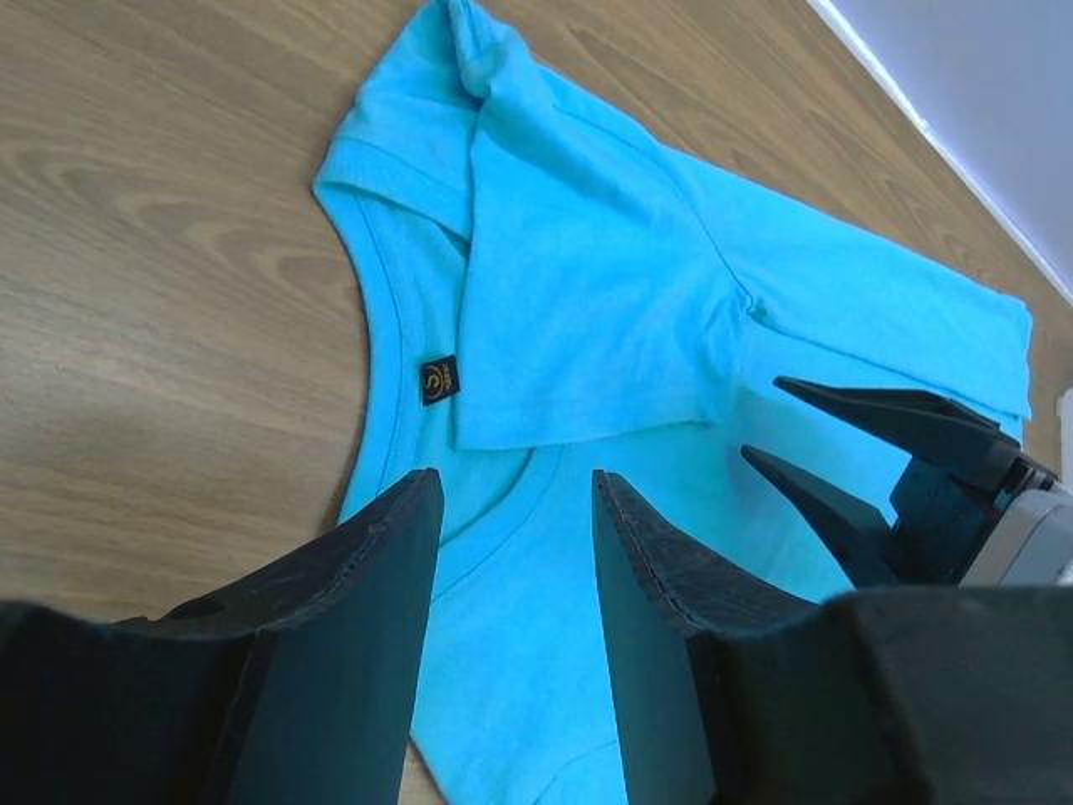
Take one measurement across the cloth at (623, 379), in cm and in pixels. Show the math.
True size ≈ 33.0 cm
Edges: (422, 750), (735, 176)
Size in pixels = √((735 - 422)² + (750 - 176)²) = 654 px
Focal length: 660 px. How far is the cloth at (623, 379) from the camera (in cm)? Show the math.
Distance from the camera = focal length · true size / size in pixels = 660 · 33.0 / 654 = 33.3 cm
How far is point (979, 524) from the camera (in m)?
0.24
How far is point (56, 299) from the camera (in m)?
0.20
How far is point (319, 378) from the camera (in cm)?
24.5
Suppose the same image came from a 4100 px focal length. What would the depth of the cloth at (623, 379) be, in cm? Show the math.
Distance from the camera = focal length · true size / size in pixels = 4100 · 33.0 / 654 = 206.9 cm
